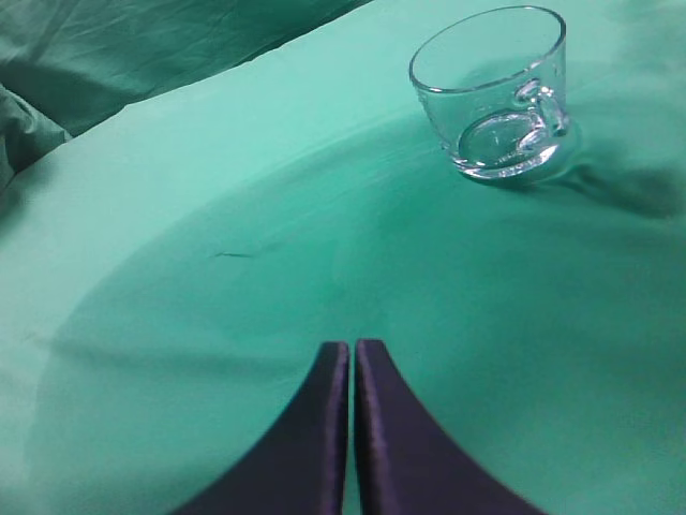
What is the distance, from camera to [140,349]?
312 millimetres

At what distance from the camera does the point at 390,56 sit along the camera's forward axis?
448 mm

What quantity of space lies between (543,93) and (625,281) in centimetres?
10.2

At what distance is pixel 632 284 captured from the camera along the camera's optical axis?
23.2 centimetres

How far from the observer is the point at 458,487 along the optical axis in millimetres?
66

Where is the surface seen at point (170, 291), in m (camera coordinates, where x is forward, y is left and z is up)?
(0.339, 0.110, -0.033)

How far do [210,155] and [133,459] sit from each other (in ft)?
0.839

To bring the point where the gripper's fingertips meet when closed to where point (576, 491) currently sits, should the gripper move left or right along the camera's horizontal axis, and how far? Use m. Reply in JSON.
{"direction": "right", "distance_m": 0.079}

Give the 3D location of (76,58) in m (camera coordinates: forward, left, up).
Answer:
(0.576, 0.288, 0.196)

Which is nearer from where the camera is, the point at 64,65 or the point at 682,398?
the point at 682,398

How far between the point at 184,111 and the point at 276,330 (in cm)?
32.1

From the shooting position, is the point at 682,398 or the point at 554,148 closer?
the point at 682,398

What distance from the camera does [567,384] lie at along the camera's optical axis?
0.213 m

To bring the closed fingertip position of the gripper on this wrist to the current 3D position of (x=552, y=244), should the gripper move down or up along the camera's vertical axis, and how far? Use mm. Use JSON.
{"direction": "up", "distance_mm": 33}

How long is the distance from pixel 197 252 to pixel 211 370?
10.0 centimetres

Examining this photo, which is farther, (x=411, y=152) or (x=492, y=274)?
(x=411, y=152)

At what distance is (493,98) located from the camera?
26.3 cm

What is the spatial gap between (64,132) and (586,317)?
0.572 m

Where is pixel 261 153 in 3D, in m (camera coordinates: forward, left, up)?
(0.414, 0.064, 0.068)

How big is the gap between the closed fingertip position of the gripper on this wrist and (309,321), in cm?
16.4

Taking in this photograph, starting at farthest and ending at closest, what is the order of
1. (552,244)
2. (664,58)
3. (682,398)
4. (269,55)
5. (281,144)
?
1. (269,55)
2. (281,144)
3. (664,58)
4. (552,244)
5. (682,398)

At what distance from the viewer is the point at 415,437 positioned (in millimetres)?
79

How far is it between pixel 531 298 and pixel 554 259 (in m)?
0.026

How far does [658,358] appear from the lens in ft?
0.680

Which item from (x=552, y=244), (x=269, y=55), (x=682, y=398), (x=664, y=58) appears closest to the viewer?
(x=682, y=398)

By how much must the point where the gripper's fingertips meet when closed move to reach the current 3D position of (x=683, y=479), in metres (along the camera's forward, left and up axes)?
(0.058, -0.112, -0.045)

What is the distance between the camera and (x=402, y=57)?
1.447 ft
